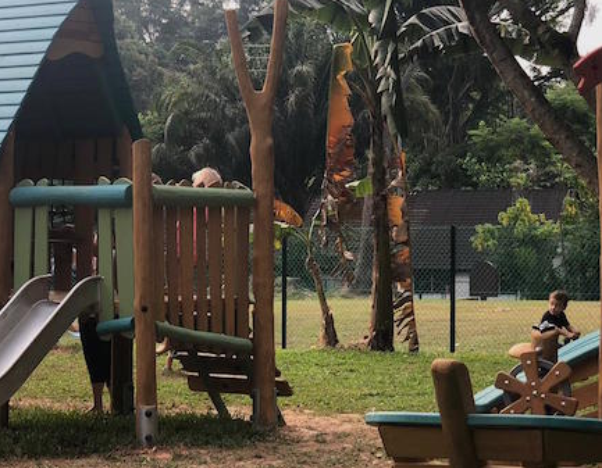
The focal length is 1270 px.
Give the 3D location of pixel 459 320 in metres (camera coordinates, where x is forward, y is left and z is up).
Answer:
(26.33, -3.29, -1.79)

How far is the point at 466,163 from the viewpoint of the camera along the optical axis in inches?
2102

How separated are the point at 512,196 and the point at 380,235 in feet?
104

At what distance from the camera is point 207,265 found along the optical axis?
10.7 meters

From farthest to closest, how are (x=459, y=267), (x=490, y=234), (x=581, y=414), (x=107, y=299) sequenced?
(x=459, y=267) → (x=490, y=234) → (x=107, y=299) → (x=581, y=414)

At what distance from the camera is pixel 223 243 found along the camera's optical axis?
10.8m

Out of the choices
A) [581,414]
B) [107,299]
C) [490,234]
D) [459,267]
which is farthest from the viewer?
[459,267]

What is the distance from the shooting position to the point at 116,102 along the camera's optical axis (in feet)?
41.3

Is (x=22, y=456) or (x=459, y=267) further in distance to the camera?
(x=459, y=267)

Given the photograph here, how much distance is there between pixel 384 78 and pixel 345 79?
2847mm

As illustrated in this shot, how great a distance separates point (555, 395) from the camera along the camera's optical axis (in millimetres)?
6402

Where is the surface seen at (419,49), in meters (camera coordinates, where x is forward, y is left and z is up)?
(17.88, -1.66, 2.60)

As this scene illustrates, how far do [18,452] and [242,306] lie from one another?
7.96 ft

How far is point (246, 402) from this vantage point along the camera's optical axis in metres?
13.0

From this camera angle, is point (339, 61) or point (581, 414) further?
point (339, 61)

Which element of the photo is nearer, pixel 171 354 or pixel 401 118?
pixel 171 354

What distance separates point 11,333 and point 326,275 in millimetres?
30839

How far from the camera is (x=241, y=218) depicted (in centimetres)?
1096

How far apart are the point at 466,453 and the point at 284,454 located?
168 inches

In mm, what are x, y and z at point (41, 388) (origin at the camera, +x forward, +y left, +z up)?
(13663, 2773, -1647)

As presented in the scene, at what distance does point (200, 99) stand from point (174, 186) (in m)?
44.4

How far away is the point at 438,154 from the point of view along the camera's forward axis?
2169 inches

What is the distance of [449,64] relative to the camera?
56.9 m
